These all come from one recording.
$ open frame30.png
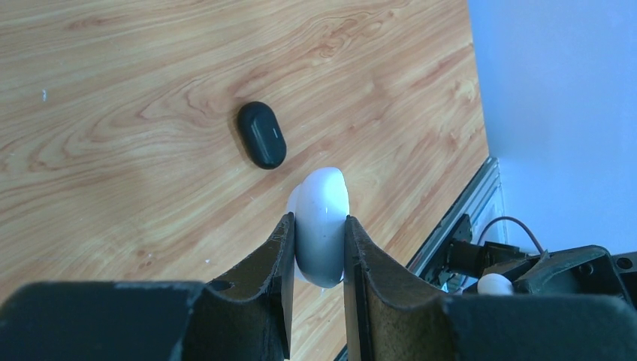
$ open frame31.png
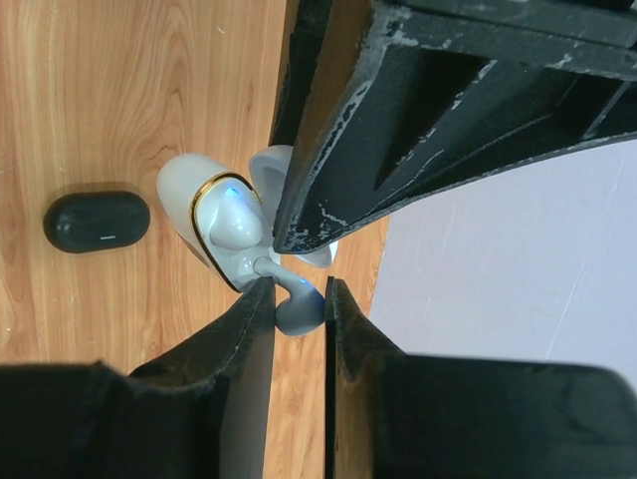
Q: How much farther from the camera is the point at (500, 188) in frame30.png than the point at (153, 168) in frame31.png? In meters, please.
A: 0.518 m
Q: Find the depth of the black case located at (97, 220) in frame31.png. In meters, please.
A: 0.270 m
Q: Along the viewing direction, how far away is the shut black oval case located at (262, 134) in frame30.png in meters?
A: 0.305 m
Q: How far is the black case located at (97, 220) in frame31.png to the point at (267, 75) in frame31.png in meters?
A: 0.183 m
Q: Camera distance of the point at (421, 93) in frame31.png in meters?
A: 0.089 m
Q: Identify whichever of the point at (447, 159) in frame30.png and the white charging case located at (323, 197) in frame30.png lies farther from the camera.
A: The point at (447, 159) in frame30.png
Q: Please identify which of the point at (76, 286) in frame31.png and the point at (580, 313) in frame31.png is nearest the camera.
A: The point at (76, 286) in frame31.png
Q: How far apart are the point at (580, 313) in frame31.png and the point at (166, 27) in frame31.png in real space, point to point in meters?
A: 0.469 m
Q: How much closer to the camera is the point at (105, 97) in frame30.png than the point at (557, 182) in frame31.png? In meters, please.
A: 0.212 m
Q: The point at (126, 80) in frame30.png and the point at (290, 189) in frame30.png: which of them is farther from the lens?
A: The point at (290, 189) in frame30.png
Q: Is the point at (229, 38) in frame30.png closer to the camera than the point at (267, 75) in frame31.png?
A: Yes
